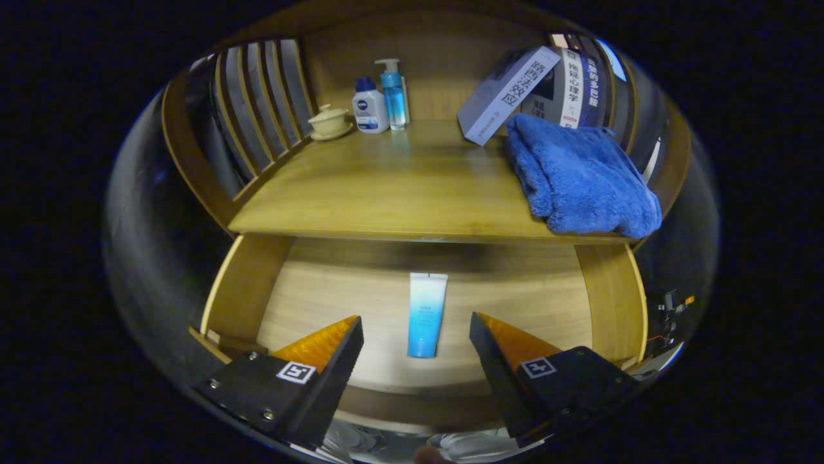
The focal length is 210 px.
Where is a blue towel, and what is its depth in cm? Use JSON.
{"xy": [579, 173], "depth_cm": 13.9}
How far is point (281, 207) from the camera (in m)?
0.22
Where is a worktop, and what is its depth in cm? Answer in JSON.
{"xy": [387, 187], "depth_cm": 22.4}
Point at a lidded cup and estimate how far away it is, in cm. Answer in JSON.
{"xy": [329, 120], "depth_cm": 29.8}
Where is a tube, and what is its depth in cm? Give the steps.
Position in the image: (427, 313)
Opposite edges: (408, 315), (442, 316)
Apparent size = √((442 - 408)² + (316 - 315)²) = 34 px
True size ≈ 4.0 cm
Depth = focal length × true size / apparent size = 210 × 4.0 / 34 = 24.7 cm
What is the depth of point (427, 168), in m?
0.25
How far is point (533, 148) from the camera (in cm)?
16.6
